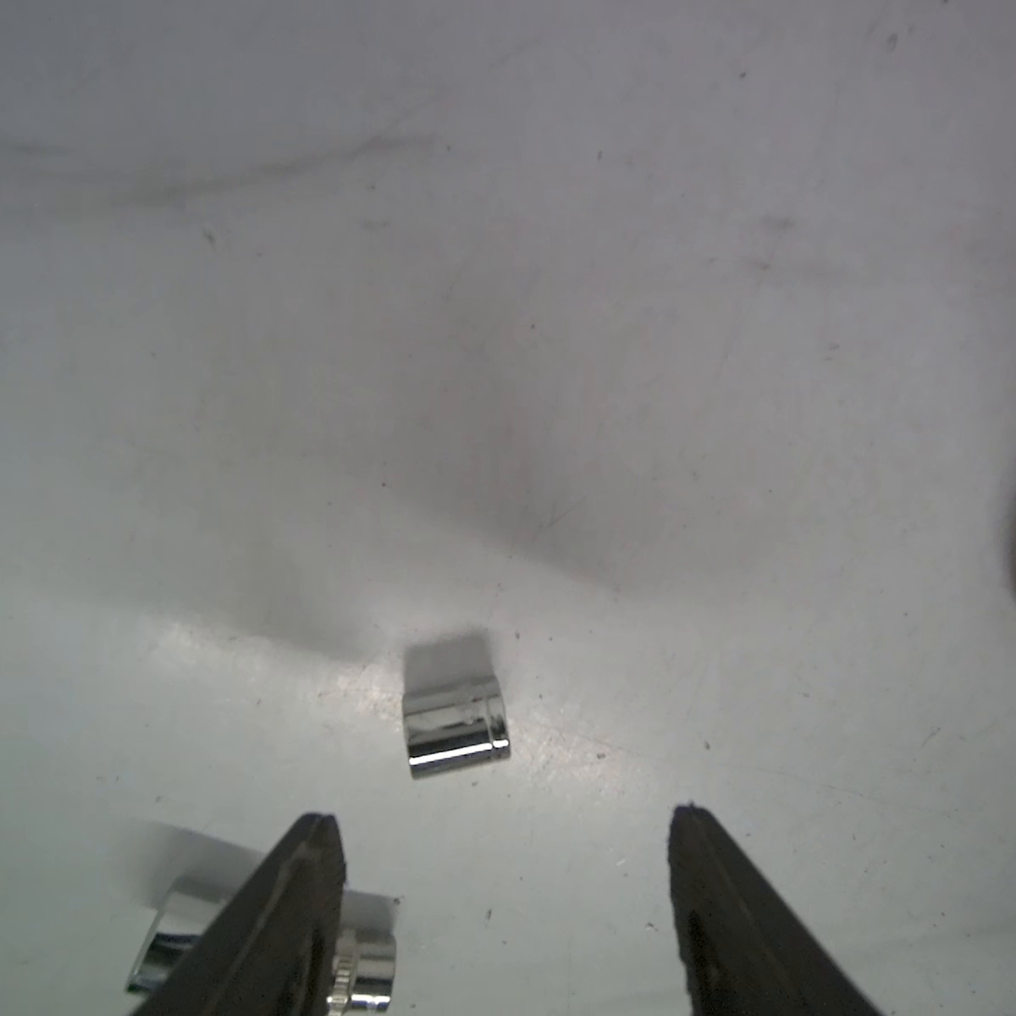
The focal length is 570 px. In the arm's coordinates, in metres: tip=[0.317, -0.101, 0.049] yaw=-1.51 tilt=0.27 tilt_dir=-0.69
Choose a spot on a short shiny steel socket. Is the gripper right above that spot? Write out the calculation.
Short shiny steel socket: at (453, 717)
Spot straight below the gripper: (457, 727)
Gap right in the image ≈ 0.000 m
Gap up in the image ≈ 0.001 m
Image right, in the arm's axes = (cos(yaw), sin(yaw)) = (cos(-1.51), sin(-1.51)) = (0.061, -0.998)
Image up, in the arm's axes = (-sin(yaw), cos(yaw)) = (0.998, 0.061)
Move = gap right × image right + gap up × image up = 0.000 × (0.061, -0.998) + 0.001 × (0.998, 0.061) = (0.001, 0.000) m
New position = tip + move = (0.317, -0.101) + (0.001, 0.000) = (0.318, -0.101) m
Distance to move = √(0.001² + 0.000²) = 0.001 m
Lined up (within 0.02 m)? 0.001 < 0.02, so yes
